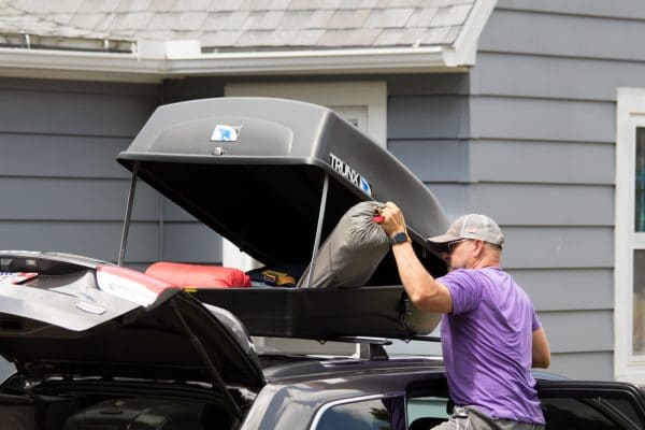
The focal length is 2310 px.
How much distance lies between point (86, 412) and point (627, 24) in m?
8.36

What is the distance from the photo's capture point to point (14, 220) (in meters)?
15.3

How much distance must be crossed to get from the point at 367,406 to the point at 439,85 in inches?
310

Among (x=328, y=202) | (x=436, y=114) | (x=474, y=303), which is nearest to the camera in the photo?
(x=474, y=303)

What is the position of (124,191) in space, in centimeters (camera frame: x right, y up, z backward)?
(-136, 16, -1584)

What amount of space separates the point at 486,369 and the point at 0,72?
7611 mm

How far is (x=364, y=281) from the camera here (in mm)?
8594

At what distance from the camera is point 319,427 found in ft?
22.2

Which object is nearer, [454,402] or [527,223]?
[454,402]

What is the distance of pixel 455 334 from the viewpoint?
27.2 feet

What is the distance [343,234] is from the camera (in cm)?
826

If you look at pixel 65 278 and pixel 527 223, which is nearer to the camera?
pixel 65 278

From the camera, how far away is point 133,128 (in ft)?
52.2

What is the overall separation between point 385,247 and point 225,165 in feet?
4.10

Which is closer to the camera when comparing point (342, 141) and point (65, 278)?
point (65, 278)

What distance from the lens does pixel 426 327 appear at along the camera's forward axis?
9.34m

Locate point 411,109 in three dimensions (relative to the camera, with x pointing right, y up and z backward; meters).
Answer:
(0.58, 0.69, -15.08)

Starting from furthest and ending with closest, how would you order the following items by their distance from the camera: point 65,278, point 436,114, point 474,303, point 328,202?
point 436,114, point 328,202, point 474,303, point 65,278

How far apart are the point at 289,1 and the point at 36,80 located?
1798mm

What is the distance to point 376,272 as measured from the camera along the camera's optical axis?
1020cm

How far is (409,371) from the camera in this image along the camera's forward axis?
26.3ft

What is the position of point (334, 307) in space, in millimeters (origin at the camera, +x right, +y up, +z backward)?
(44, -335, -8320)

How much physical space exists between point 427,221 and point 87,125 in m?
6.39
